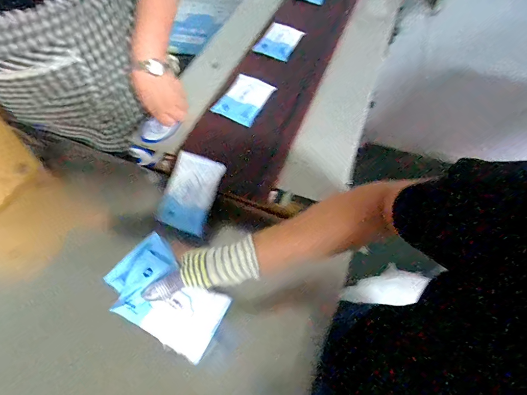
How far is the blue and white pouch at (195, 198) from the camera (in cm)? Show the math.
Edge pixels: (204, 157), (177, 230)
True span ~ 14.1 cm
Apparent span = sqrt((204 - 177)**2 + (230 - 157)**2) = 78 px
Focal length ~ 320 px
Depth = focal length * true span / apparent span = 320 * 14.1 / 78 = 57.8 cm
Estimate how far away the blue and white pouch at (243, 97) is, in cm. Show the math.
Edge pixels: (258, 78), (229, 119)
True span ~ 10.9 cm
Apparent span = sqrt((258 - 229)**2 + (119 - 78)**2) = 50 px
Depth = focal length * true span / apparent span = 320 * 10.9 / 50 = 69.8 cm
